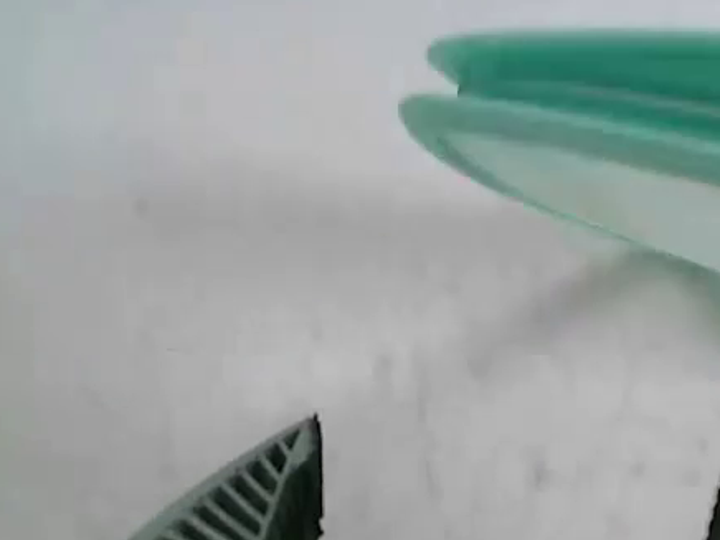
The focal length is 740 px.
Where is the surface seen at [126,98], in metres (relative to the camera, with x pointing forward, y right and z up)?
(0.315, -0.097, 0.071)

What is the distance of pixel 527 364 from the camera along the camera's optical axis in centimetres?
27.6

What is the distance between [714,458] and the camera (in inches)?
10.40

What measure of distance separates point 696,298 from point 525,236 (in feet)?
0.221

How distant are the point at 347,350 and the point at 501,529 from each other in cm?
8.5

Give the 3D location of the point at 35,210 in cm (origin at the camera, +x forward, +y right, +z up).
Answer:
(30.2, -13.0, 2.4)

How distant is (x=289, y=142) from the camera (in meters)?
0.307

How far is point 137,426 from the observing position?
0.900 ft

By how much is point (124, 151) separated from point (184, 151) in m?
0.024

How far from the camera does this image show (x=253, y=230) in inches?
11.66

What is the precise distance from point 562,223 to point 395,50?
3.97 inches

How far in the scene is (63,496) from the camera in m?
0.268

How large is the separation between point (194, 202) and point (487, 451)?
15.0 centimetres

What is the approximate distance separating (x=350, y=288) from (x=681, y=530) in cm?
14.6

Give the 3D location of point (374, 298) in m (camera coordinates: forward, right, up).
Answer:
(0.286, 0.005, -0.011)

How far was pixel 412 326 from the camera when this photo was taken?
0.282 m

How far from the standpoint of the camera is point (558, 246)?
0.289 meters

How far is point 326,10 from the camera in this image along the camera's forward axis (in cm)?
32.3
